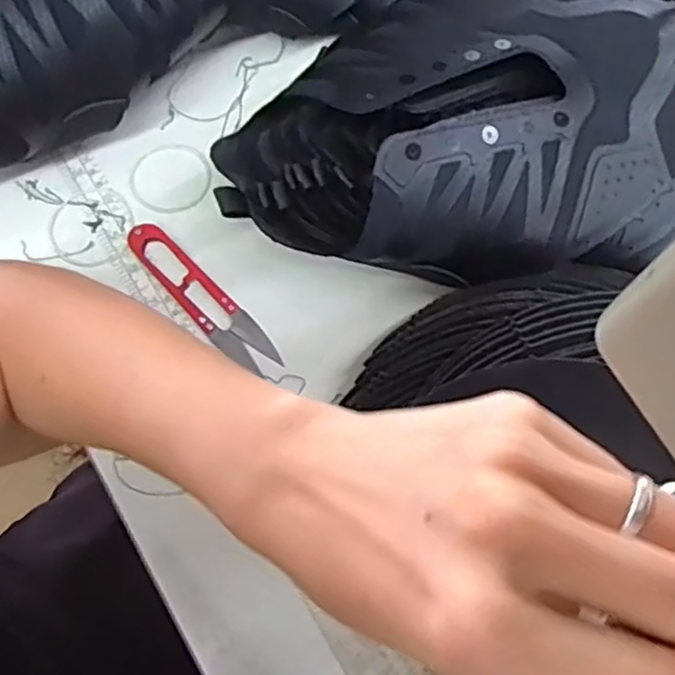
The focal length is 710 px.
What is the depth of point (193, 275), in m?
0.424
